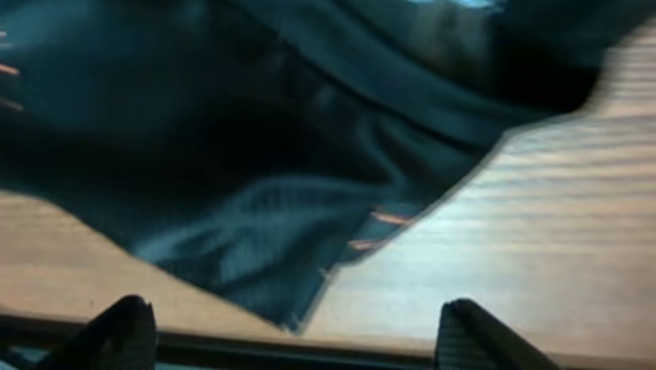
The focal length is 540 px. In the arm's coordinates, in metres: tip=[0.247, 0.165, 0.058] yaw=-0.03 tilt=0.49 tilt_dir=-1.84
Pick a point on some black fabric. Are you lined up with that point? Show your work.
Black fabric: pixel (84, 49)
Where the gripper would land: (329, 62)
Offset right in the image ≈ -0.067 m
Offset up in the image ≈ -0.005 m (measured in the arm's xy plane; from this camera angle, the point appears above the landing spot)
Image right, in the arm's axes = (cos(yaw), sin(yaw)) = (cos(-0.03), sin(-0.03)) = (1.000, -0.030)
Image up, in the arm's axes = (-sin(yaw), cos(yaw)) = (0.030, 1.000)
Move = offset right × image right + offset up × image up = -0.067 × (1.000, -0.030) + (-0.005) × (0.030, 1.000) = (-0.067, -0.003) m
Goal = tip + move = (0.247, 0.165) + (-0.067, -0.003) = (0.180, 0.162) m
Length of the move = √((-0.067)² + (-0.003)²) = 0.067 m
Lined up (within 0.02 m)? 0.067 ≥ 0.02, so no
